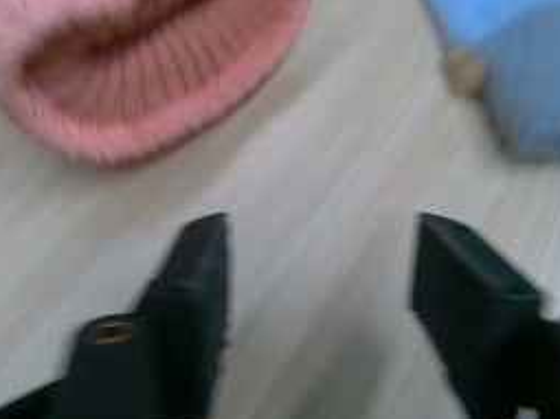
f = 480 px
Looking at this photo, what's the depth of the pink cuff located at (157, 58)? 13.1 centimetres.
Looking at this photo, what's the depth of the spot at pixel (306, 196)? 14.2 centimetres.
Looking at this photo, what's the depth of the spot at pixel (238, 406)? 11.2 centimetres.
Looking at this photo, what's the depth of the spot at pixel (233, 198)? 14.1 centimetres.
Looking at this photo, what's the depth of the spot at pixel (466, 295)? 7.6 centimetres.
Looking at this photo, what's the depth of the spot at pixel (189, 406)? 7.5 centimetres.
